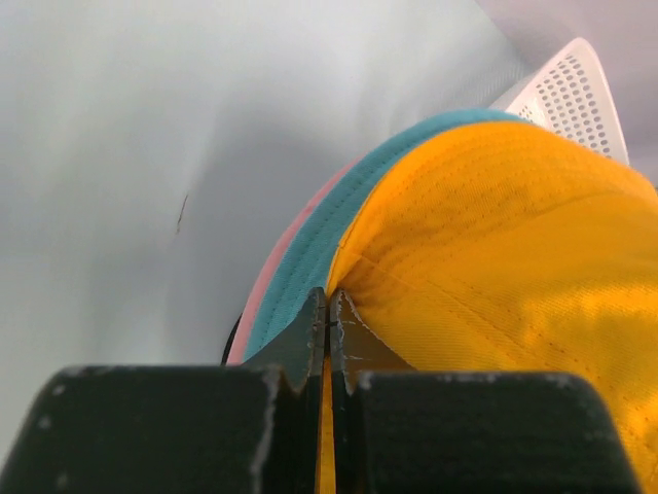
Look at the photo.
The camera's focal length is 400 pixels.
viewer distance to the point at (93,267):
21.8 centimetres.
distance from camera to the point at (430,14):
43.6 centimetres.
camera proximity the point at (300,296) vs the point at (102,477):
The point at (102,477).
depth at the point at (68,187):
21.4 centimetres.
